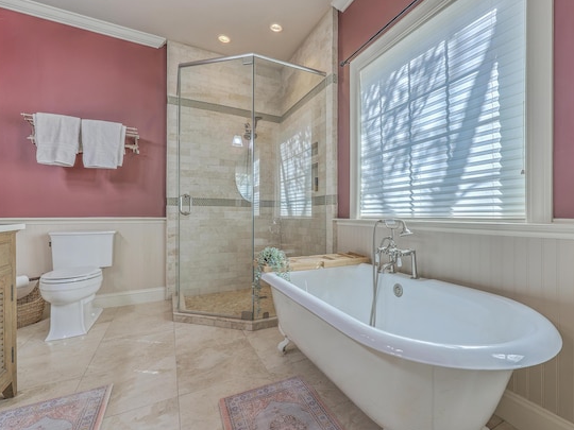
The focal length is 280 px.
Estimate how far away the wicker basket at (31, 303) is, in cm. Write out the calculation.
Edges: (38, 279), (38, 322)
Physical span: about 35.5 cm
Span in the image = 322 - 279 = 43 px
Depth = focal length * physical span / span in the image = 280 * 35.5 / 43 = 231.2 cm
